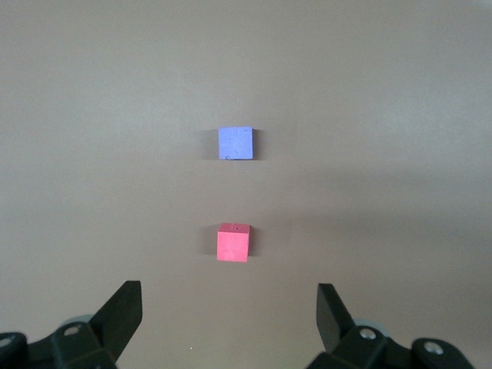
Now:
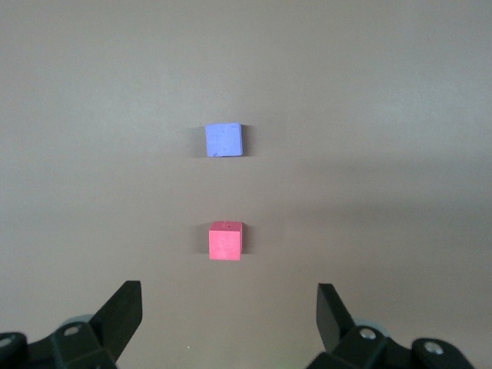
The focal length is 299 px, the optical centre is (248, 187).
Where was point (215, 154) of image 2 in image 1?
[227, 157]
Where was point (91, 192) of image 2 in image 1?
[102, 190]
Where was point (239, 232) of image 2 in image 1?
[247, 234]
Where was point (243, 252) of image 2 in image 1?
[249, 254]
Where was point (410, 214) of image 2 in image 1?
[414, 222]
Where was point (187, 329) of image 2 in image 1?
[190, 329]
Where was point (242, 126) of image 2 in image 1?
[254, 130]
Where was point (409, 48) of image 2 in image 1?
[419, 60]
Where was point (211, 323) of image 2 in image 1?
[215, 324]
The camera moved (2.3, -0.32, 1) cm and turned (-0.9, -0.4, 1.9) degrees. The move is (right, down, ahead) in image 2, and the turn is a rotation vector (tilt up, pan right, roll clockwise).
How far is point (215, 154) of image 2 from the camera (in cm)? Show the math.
Same point in image 1: (227, 157)
Lens distortion: small
Corrected for the turn = (227, 157) rotated by (0.9, 0.4, -1.9) degrees = (228, 153)
Shift in x = 228 - 215 = 13 px
Pixels from centre = 228 - 248 = -20 px
Depth = (focal length × move right - pixels from centre × move ahead) / shift = (299 × 2.3 - (-20) × 1) / 13 = (687.7 - (-20)) / 13 = 707.7 / 13 = 54.4 cm
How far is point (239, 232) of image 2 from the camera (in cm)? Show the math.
Same point in image 1: (247, 234)
Lens distortion: small
Corrected for the turn = (247, 234) rotated by (0.9, 0.4, -1.9) degrees = (251, 229)
Shift in x = 251 - 239 = 12 px
Pixels from centre = 251 - 248 = 3 px
Depth = (focal length × move right - pixels from centre × move ahead) / shift = (299 × 2.3 - 3 × 1) / 12 = (687.7 - 3) / 12 = 684.7 / 12 = 57.1 cm
